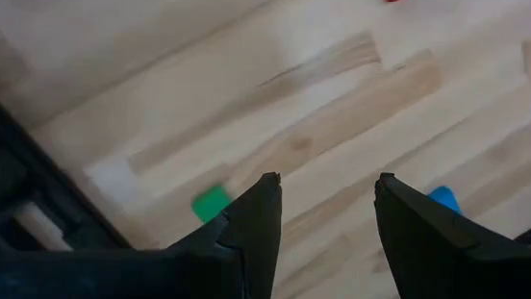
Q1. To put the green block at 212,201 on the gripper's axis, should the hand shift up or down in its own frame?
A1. Down

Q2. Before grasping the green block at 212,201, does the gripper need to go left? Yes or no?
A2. Yes

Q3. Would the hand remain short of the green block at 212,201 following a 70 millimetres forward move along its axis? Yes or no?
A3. Yes

